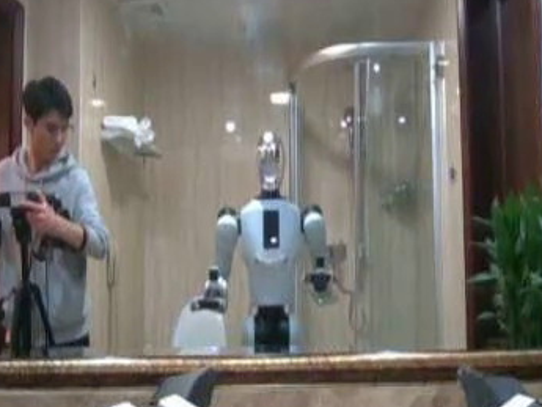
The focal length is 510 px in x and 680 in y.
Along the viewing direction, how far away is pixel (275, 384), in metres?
0.99 m from the camera.
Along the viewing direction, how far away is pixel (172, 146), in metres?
3.32 m from the camera.
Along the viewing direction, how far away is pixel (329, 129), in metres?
3.18 m from the camera.
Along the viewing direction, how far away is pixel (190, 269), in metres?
3.23 m from the camera.
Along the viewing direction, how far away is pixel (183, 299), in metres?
2.93 m from the camera.
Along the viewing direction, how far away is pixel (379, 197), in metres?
3.11 m from the camera.
